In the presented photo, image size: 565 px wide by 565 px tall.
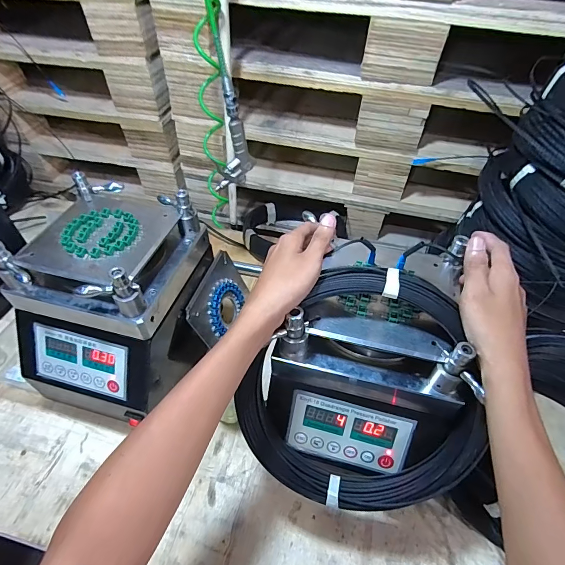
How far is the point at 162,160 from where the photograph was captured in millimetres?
1031

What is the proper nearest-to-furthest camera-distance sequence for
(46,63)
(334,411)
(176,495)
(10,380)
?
(176,495) < (334,411) < (10,380) < (46,63)

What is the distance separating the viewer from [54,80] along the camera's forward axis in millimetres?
975

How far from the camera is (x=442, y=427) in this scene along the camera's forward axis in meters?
0.428

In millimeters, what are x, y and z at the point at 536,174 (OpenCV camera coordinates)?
(378, -154, 548)

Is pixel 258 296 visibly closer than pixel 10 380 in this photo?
Yes

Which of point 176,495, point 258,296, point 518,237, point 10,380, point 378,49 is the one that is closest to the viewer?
point 176,495

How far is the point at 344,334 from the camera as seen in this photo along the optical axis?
0.391 metres

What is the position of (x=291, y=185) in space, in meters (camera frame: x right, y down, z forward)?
(0.023, -0.242, 0.956)

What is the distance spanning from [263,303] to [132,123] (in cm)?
83.3

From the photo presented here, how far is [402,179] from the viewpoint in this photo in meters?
0.864

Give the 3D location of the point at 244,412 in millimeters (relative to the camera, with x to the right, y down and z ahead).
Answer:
(-46, 161, 411)

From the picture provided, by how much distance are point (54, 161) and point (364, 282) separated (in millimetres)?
1191

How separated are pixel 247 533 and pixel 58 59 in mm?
1094

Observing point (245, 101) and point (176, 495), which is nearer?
point (176, 495)

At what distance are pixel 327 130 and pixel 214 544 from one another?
841 mm

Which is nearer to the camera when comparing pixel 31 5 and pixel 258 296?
pixel 258 296

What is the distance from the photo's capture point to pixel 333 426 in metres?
0.433

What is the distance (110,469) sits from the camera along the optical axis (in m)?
0.272

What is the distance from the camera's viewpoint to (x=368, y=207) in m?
0.924

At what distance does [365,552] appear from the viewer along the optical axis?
17.85 inches

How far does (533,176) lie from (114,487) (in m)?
0.668

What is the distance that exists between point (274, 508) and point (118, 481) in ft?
1.031
